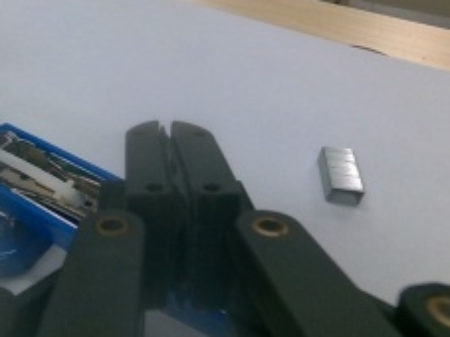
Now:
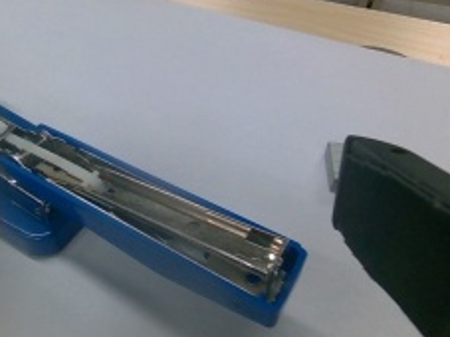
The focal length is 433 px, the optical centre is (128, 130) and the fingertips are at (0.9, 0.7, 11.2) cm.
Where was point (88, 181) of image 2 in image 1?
[60, 192]
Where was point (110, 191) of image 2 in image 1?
[86, 204]
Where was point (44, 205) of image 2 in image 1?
[9, 219]
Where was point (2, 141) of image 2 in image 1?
out of view
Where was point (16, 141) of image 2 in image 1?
out of view
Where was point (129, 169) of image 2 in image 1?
[108, 177]
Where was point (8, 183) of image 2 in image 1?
out of view
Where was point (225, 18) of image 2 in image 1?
[206, 11]
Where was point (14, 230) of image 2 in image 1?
out of view
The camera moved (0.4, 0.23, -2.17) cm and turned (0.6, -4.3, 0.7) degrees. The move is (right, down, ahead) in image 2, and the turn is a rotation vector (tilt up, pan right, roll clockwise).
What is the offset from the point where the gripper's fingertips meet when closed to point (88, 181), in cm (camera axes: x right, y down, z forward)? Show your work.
Same point in image 1: (60, 192)
Lens distortion: small
With the camera's turn undone = (60, 192) rotated by (-0.6, 4.3, -0.7) degrees = (94, 197)
Disparity in y = 197 - 181 = 16 px
Pixels from centre = 197 - 130 = 67 px
Depth = (focal length * move down - pixels from centre * move ahead) / disparity = (433 * 0.23 - 67 * (-2.17)) / 16 = (99.59 - (-145.39)) / 16 = 244.98 / 16 = 15.3 cm
Right of the camera = (x - centre x) * depth / focal length = (88 - 128) * 15.3 / 433 = -1.4 cm
Down from the camera = (y - centre y) * depth / focal length = (181 - 130) * 15.3 / 433 = 1.8 cm
Offset = (right, down, depth) - fingertips = (-1.4, 1.8, 15.3) - (0.9, 0.7, 11.2) = (-2.3, 1.1, 4.1) cm
Is that point where the fingertips would close? no
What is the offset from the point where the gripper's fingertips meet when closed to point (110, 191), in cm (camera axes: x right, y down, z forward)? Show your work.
Same point in image 1: (86, 204)
Lens distortion: small
With the camera's turn undone = (86, 204) rotated by (-0.6, 4.3, -0.7) degrees = (120, 209)
Disparity in y = 209 - 191 = 18 px
Pixels from centre = 209 - 130 = 79 px
Depth = (focal length * move down - pixels from centre * move ahead) / disparity = (433 * 0.23 - 79 * (-2.17)) / 18 = (99.59 - (-171.43)) / 18 = 271.02 / 18 = 15.1 cm
Right of the camera = (x - centre x) * depth / focal length = (110 - 128) * 15.1 / 433 = -0.6 cm
Down from the camera = (y - centre y) * depth / focal length = (191 - 130) * 15.1 / 433 = 2.1 cm
Offset = (right, down, depth) - fingertips = (-0.6, 2.1, 15.1) - (0.9, 0.7, 11.2) = (-1.5, 1.4, 3.9) cm
Is that point where the fingertips would close? no
